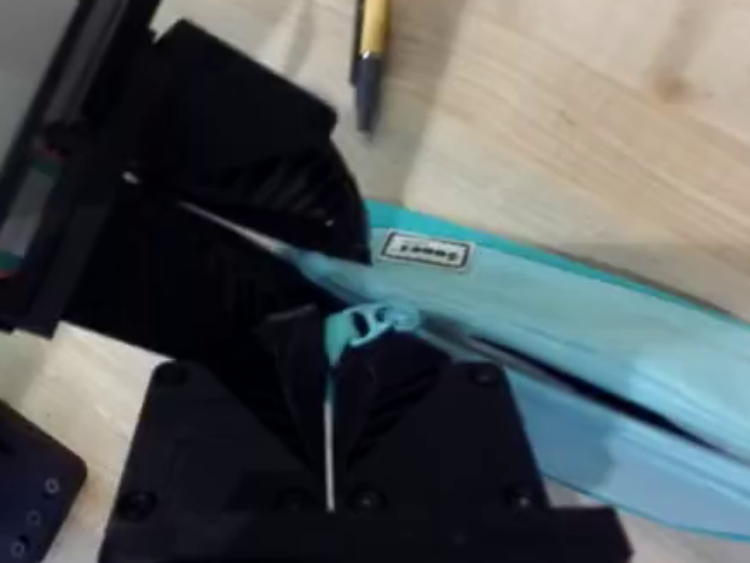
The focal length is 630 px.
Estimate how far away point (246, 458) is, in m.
0.14
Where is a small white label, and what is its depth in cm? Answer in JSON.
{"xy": [416, 248], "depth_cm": 24.0}
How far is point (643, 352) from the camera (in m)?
0.19
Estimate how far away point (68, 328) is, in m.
0.33
